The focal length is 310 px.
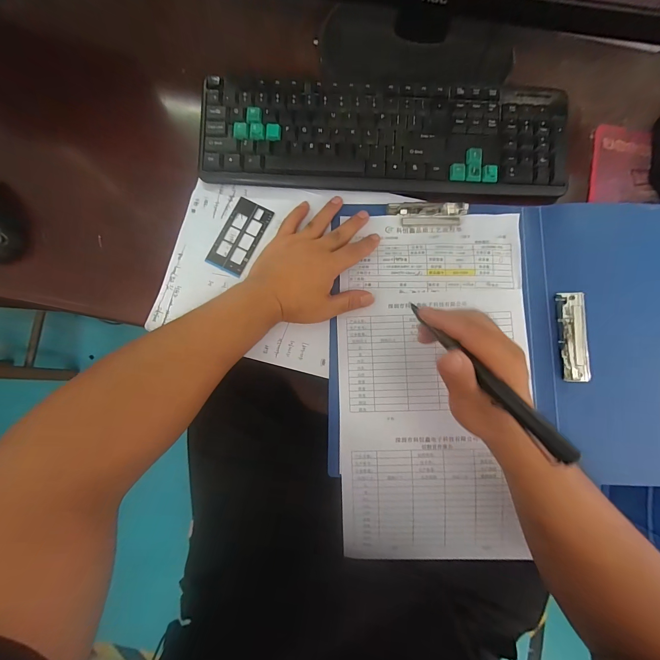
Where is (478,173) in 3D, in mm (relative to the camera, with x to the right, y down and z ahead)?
(173, -182, 358)

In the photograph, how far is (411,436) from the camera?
33.6 centimetres

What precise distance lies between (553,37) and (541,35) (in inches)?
0.62

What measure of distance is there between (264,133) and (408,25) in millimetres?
229

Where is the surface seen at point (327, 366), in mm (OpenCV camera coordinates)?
(-2, 42, 348)

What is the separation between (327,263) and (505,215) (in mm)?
221

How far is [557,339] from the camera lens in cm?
34.3

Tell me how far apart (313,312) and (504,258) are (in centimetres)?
23.2

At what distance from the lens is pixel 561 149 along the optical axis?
361 millimetres

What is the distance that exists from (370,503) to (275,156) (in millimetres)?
405

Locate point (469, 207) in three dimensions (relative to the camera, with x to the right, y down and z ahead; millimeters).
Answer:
(168, -148, 368)

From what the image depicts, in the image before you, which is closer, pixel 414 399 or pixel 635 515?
pixel 414 399

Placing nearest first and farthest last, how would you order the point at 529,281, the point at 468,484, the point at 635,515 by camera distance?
the point at 468,484 < the point at 529,281 < the point at 635,515

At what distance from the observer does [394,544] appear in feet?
1.104

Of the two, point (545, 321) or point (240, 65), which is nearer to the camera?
point (545, 321)

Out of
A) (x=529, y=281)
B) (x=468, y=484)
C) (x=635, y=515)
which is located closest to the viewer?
(x=468, y=484)

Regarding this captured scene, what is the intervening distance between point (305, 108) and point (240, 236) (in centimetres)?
16.7

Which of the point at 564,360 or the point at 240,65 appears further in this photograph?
the point at 240,65

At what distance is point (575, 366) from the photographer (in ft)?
1.096

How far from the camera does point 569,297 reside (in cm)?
34.8

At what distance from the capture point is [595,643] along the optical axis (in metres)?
0.252

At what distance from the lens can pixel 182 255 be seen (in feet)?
1.179

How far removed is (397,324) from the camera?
0.351 metres
